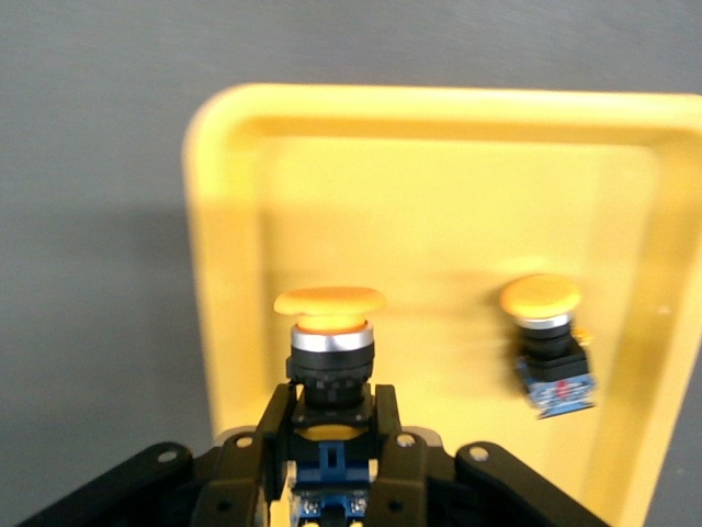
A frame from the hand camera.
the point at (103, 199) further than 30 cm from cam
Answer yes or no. no
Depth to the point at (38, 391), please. approx. 29.1 cm
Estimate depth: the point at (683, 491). approx. 29.5 cm
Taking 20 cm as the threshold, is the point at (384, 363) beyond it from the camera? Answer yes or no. yes
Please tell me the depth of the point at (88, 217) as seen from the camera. approx. 25.0 cm
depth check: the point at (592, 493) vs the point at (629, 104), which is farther the point at (592, 493)
